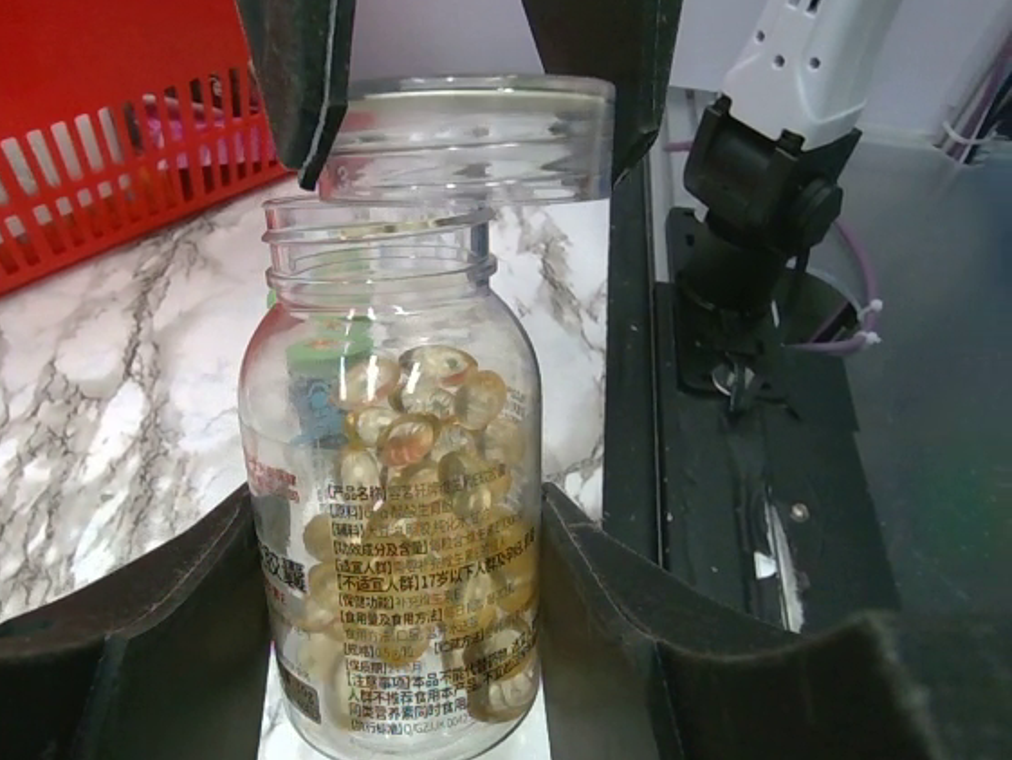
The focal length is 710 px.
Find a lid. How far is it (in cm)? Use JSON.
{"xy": [509, 139], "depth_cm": 7.9}
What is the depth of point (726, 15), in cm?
64.4
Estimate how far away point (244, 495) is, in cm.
13.2
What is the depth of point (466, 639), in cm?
11.2
